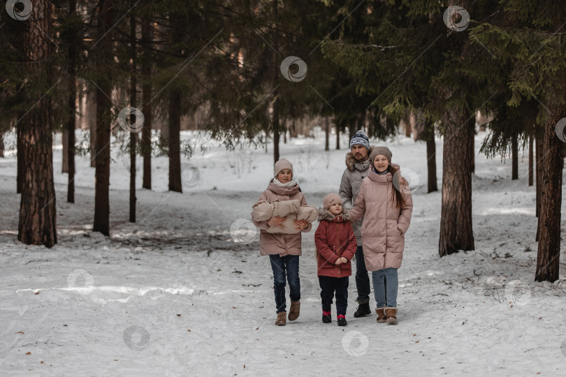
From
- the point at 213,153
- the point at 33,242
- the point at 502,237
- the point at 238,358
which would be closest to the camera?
the point at 238,358

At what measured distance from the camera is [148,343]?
10711 millimetres

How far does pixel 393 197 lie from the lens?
1185 centimetres

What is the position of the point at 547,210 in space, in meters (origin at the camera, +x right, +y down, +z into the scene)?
(3.46, 0.29, 13.64)

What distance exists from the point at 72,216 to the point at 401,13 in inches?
506

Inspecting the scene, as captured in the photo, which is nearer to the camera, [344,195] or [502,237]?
[344,195]

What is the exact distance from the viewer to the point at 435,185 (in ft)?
134

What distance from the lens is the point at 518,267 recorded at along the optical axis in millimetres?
16719

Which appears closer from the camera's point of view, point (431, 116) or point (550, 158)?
point (550, 158)

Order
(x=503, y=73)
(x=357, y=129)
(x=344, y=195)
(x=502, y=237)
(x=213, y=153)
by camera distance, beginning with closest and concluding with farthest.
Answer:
(x=344, y=195)
(x=503, y=73)
(x=502, y=237)
(x=357, y=129)
(x=213, y=153)

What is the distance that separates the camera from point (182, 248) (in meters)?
22.8

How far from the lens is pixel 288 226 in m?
12.1

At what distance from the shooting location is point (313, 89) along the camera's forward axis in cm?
3087

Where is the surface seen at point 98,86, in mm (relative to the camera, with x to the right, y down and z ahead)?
(-3901, -2161, 22031)

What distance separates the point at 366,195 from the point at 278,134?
2358 cm

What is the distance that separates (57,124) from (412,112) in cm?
801

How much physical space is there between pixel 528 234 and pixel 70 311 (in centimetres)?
1364

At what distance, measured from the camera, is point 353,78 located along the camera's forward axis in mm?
37687

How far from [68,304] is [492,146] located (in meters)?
9.63

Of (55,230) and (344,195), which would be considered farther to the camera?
(55,230)

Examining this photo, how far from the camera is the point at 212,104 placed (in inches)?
1067

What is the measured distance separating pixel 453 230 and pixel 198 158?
161ft

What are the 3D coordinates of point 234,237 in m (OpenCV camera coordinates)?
(-1.25, 1.27, 26.91)
